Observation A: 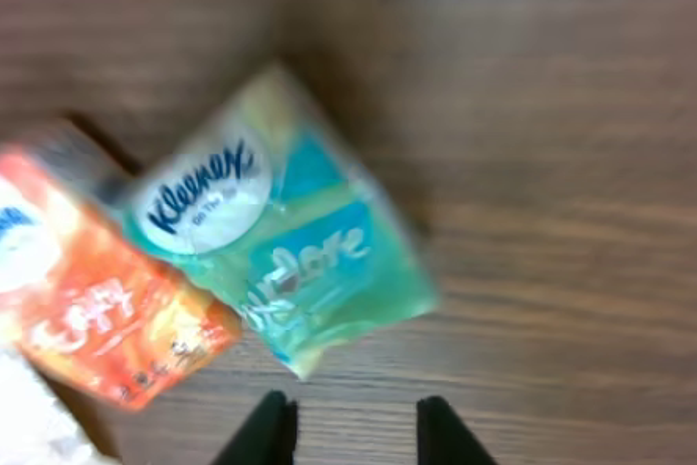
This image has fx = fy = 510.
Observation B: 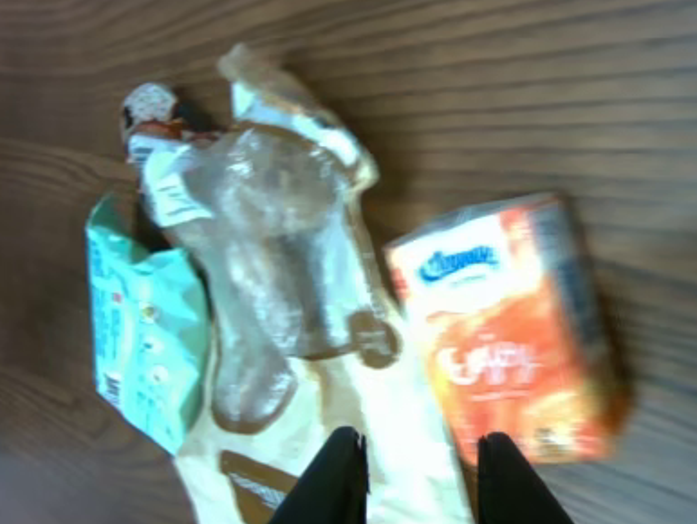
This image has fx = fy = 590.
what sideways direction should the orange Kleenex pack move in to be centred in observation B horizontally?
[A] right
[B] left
B
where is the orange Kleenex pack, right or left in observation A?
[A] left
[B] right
A
